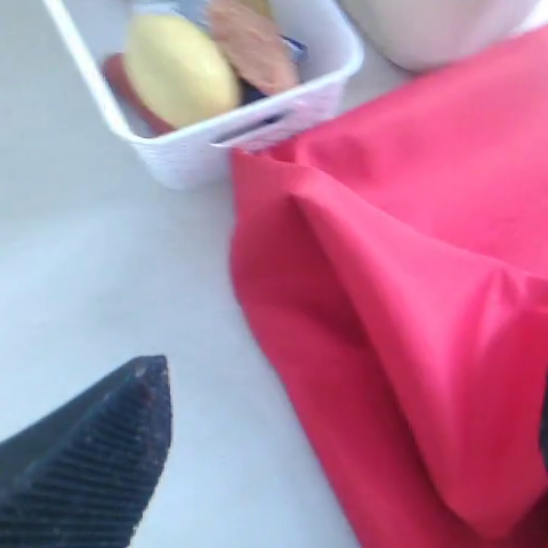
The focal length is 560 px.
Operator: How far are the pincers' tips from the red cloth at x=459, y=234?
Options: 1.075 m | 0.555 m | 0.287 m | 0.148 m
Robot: 0.287 m
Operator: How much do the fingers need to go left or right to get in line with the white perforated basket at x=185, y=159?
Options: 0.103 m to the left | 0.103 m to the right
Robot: 0.103 m to the left
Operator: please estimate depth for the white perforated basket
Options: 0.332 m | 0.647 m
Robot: 0.332 m
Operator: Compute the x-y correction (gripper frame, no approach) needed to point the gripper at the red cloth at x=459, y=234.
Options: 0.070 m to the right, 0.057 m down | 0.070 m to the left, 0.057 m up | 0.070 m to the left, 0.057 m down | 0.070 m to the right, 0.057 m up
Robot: 0.070 m to the right, 0.057 m down
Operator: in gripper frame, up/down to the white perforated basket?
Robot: 0.005 m up
